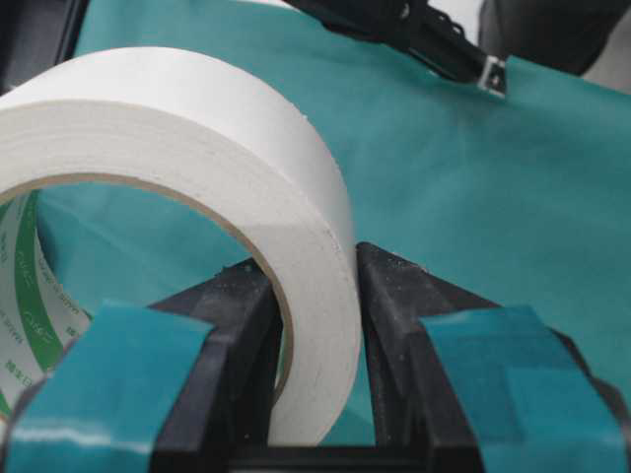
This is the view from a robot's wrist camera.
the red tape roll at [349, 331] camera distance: not found
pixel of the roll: [198, 168]
